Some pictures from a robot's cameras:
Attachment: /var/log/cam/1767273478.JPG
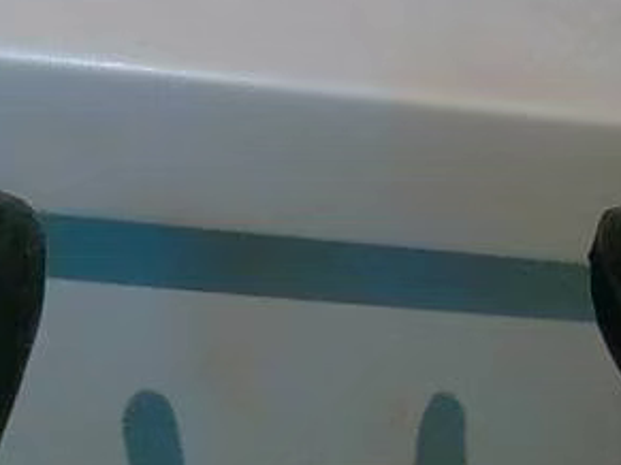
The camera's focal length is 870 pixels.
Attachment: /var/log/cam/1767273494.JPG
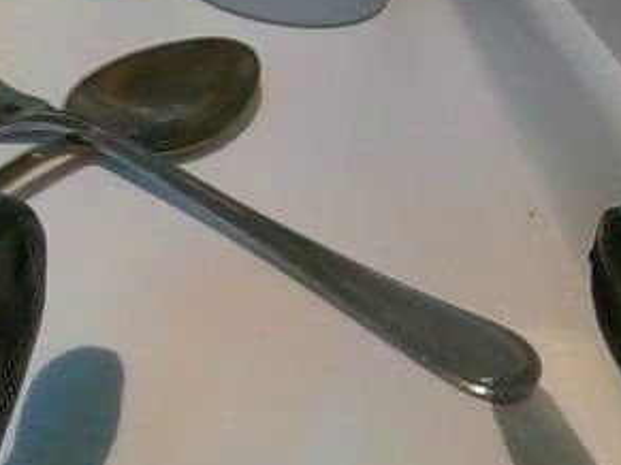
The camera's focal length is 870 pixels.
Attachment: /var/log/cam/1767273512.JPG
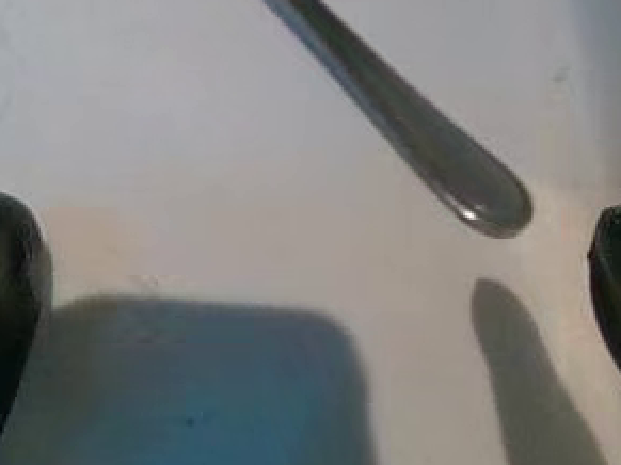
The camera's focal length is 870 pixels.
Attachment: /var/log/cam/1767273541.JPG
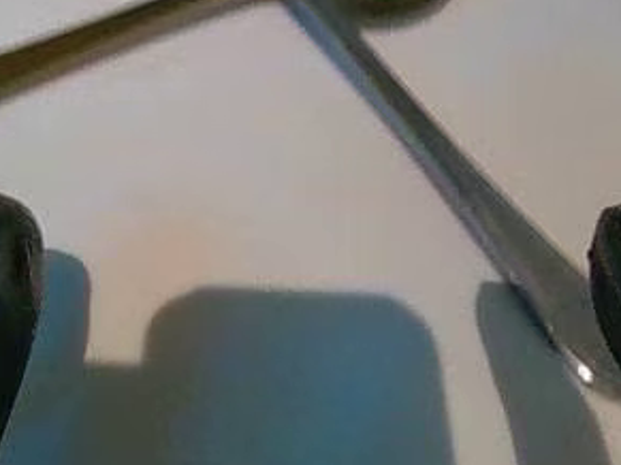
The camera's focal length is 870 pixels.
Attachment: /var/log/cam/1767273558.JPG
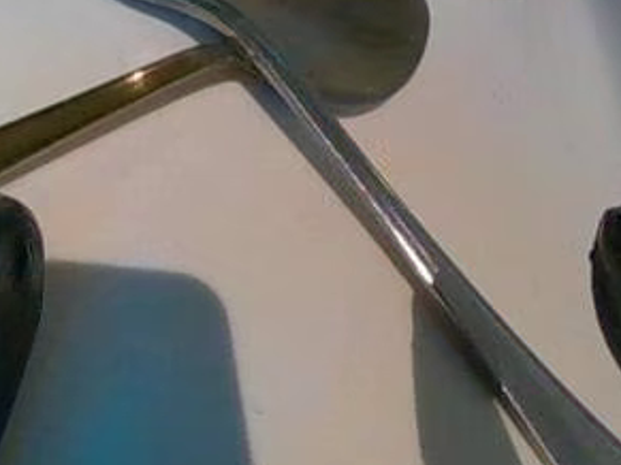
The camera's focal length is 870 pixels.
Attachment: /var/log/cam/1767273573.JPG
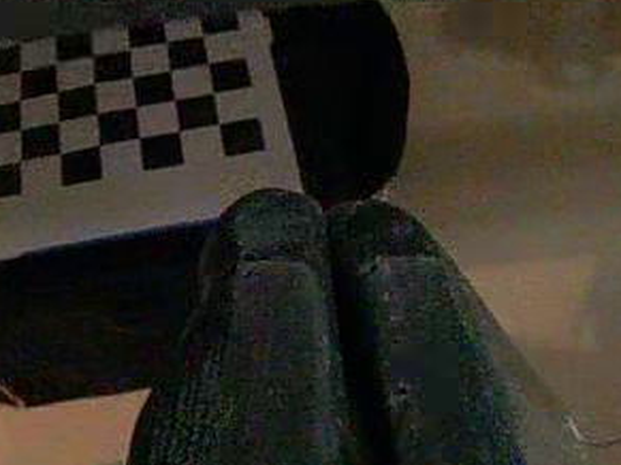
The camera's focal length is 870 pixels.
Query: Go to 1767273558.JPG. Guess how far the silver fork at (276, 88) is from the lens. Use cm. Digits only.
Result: 14.7
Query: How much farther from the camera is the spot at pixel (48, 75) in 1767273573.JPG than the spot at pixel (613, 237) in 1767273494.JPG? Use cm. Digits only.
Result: 58.3
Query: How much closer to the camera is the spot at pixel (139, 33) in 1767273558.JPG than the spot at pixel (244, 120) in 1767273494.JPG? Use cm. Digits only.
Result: 7.0
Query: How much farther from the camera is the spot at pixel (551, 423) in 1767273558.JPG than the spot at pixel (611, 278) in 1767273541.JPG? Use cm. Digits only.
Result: 4.0
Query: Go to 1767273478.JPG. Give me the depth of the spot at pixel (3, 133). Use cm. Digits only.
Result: 14.3
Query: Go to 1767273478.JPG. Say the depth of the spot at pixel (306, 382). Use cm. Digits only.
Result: 22.0
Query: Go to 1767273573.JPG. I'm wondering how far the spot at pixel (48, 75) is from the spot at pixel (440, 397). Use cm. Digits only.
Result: 67.3
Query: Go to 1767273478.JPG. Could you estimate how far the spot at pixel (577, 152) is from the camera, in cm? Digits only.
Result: 15.6
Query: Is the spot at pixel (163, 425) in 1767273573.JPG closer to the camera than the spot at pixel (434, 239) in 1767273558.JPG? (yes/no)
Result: yes
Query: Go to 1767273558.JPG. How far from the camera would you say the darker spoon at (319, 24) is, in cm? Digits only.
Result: 16.4
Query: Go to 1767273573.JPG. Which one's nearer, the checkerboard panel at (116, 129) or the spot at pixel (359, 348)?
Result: spot at pixel (359, 348)
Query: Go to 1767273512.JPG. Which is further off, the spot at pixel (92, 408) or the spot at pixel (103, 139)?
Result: spot at pixel (103, 139)
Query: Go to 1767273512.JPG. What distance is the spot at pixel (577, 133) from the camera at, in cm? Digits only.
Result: 16.8
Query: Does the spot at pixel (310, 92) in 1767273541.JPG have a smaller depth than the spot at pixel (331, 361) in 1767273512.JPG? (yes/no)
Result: no
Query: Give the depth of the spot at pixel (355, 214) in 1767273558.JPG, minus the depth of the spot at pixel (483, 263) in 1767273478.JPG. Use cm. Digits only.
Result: -3.9
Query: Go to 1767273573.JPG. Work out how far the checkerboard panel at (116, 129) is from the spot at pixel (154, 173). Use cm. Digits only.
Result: 5.6
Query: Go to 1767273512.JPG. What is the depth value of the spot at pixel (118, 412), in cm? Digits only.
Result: 10.1
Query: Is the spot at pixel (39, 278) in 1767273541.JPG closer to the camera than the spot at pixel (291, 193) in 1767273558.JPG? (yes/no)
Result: yes
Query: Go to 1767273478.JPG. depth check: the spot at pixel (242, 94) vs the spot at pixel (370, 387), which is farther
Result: spot at pixel (370, 387)
